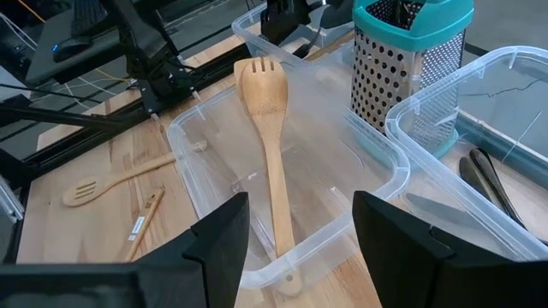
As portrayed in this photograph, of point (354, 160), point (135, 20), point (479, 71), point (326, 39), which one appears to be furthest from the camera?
point (135, 20)

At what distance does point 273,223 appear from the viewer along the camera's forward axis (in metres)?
0.33

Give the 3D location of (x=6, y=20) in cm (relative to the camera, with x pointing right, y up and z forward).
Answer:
(-262.8, 128.3, 265.1)

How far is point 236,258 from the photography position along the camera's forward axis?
0.08 metres

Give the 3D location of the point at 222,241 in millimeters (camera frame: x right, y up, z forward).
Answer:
(-14, -22, 69)

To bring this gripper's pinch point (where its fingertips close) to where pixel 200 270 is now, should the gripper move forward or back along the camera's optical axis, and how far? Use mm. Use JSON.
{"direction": "back", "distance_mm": 53}

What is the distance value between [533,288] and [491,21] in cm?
249.3

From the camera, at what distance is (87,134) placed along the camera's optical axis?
65.1 cm

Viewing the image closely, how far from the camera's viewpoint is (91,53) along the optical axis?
2.830 ft

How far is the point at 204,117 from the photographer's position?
381 millimetres

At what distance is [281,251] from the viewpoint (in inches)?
12.92

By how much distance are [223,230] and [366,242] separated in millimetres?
49

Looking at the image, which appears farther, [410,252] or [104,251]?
[104,251]

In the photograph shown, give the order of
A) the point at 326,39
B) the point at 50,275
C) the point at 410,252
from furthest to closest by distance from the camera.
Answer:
the point at 326,39 > the point at 410,252 > the point at 50,275

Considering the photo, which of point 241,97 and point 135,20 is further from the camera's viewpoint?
point 135,20

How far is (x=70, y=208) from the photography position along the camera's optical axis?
0.53m

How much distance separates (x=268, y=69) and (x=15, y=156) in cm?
61.4

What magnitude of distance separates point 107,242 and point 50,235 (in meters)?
0.14

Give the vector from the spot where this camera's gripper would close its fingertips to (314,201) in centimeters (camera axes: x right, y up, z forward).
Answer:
(4.2, -5.2, 30.3)

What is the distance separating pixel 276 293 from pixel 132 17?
0.55 meters

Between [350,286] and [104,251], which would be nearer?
[350,286]

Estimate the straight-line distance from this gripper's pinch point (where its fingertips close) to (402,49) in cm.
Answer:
23.3

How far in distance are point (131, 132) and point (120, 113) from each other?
2.70 inches

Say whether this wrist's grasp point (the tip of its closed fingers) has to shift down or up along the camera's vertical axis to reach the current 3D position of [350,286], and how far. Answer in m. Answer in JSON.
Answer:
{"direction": "down", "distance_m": 0.139}

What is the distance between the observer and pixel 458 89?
297 millimetres

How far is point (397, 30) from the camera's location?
0.27m

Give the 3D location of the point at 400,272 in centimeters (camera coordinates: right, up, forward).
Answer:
(3.2, -3.2, 7.3)
